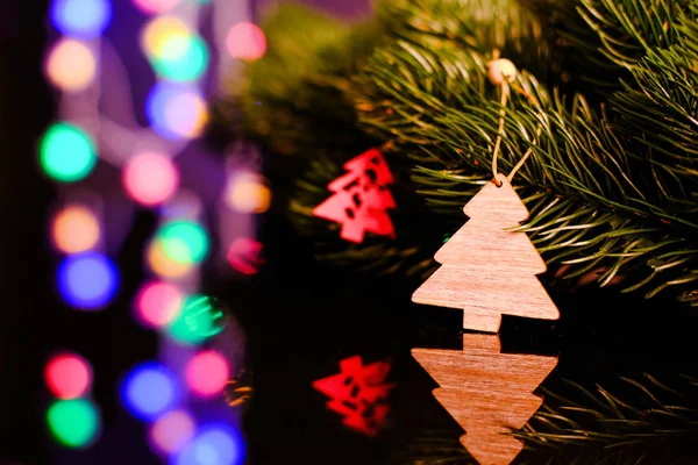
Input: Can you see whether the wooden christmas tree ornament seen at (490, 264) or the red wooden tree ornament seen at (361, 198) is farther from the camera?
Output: That would be the red wooden tree ornament.
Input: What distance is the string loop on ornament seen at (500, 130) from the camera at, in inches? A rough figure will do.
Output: Maybe 18 in.
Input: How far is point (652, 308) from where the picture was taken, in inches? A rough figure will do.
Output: Somewhere near 20 in.
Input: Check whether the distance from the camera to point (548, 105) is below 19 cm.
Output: No.
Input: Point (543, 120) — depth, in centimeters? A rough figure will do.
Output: It's about 45 cm away.
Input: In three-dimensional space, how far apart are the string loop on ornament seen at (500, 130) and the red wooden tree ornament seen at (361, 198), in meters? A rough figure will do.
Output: Around 0.10 m, point to point.
